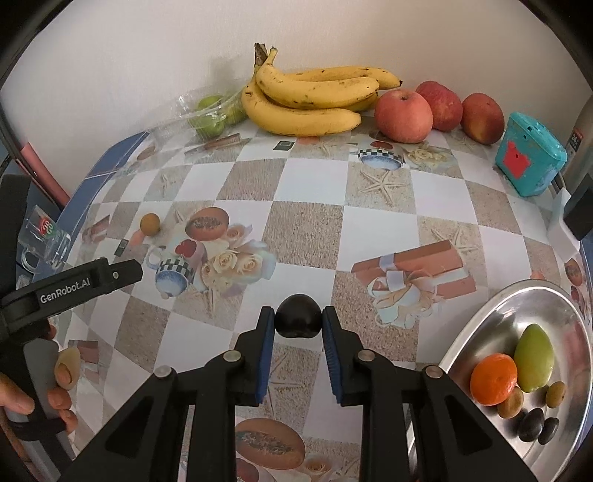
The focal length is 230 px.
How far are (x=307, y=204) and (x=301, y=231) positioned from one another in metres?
0.028

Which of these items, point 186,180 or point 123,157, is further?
point 123,157

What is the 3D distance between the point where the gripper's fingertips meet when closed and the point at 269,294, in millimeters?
44

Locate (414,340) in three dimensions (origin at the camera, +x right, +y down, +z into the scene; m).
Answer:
(0.081, 0.058, 0.132)

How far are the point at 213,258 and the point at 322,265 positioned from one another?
0.312 feet

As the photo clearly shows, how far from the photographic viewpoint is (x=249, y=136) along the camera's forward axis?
11.05 inches

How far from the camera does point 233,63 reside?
11.26 inches

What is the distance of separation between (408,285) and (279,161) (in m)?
0.181

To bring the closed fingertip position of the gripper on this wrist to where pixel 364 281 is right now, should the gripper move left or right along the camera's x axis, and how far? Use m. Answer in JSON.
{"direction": "right", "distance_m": 0.049}

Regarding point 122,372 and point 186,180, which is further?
point 186,180

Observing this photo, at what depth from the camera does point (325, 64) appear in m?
0.266

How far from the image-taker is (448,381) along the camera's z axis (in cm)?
5.3

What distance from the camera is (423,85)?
211mm

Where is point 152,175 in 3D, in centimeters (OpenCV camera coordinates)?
(-21.8, -12.1, 28.1)

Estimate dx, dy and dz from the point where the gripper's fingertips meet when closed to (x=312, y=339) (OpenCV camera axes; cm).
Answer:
(1.1, 2.1, 1.8)

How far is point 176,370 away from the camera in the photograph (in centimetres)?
14.8

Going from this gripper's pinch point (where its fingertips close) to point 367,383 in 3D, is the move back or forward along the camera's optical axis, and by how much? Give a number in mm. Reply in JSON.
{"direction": "back", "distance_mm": 65}

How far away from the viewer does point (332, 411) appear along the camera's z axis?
12.1 cm

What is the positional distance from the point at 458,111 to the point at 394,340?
0.299m

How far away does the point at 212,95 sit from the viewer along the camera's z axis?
32.7 cm

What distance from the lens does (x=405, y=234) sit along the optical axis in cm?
17.0

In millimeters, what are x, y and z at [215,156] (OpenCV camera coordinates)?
(-105, -130, 267)

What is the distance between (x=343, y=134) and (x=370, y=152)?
0.052m

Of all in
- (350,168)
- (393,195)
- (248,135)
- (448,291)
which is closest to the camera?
(448,291)

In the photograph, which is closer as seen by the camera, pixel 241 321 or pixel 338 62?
pixel 241 321

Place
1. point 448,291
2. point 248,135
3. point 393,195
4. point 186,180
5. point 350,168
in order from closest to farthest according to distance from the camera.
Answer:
point 448,291 < point 393,195 < point 350,168 < point 186,180 < point 248,135

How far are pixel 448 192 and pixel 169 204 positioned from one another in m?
0.310
